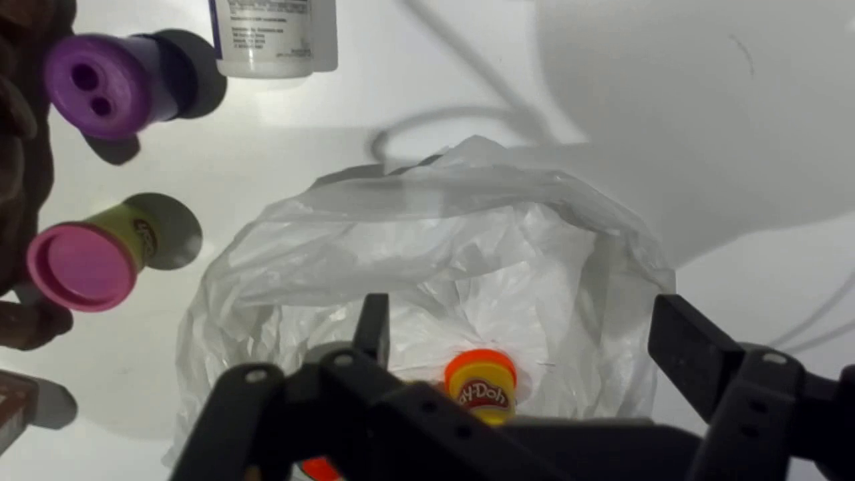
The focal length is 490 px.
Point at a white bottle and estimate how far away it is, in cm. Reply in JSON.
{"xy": [265, 37], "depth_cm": 22.5}
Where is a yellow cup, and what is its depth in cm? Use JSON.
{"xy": [481, 385], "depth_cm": 31.6}
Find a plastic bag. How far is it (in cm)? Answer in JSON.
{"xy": [320, 247], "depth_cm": 26.9}
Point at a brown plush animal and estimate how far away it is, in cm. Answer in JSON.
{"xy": [33, 170], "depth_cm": 28.6}
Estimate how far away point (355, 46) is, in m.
0.268
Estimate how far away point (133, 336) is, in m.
0.333
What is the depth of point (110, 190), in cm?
29.4
